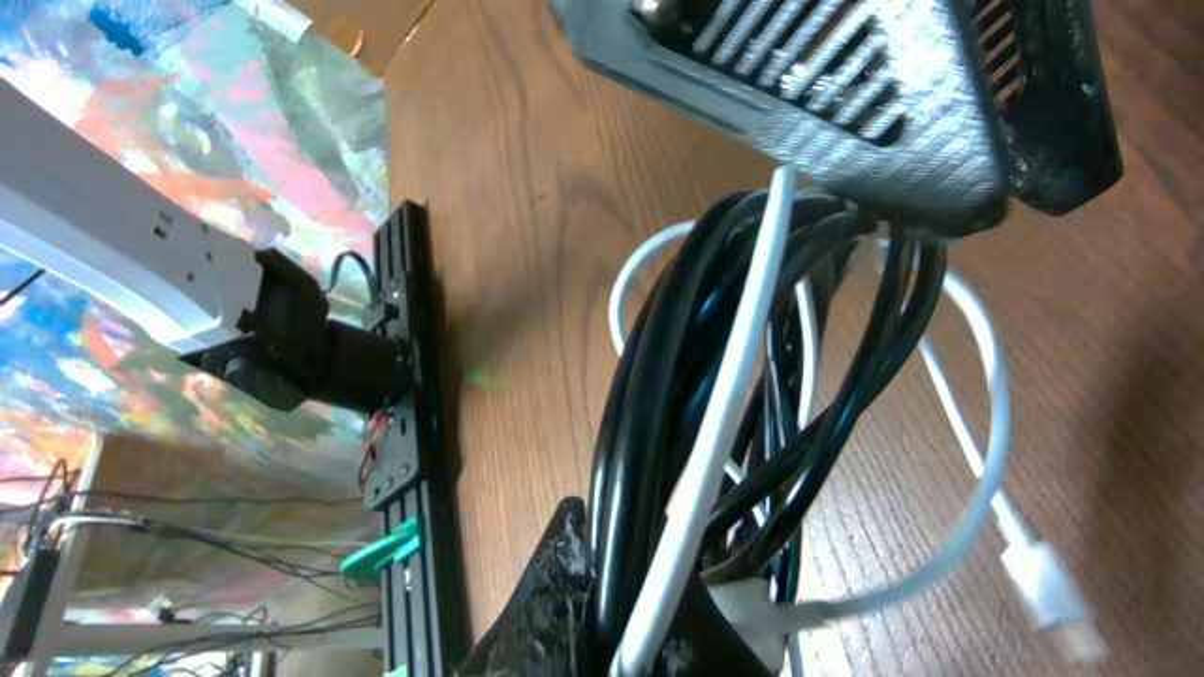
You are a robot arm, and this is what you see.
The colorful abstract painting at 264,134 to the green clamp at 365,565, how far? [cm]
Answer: Approx. 75.1 cm
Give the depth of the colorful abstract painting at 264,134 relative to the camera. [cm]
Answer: Approx. 91.0 cm
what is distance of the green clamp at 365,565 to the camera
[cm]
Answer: Approx. 42.3 cm
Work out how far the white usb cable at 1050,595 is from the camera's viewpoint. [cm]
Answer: Approx. 19.8 cm
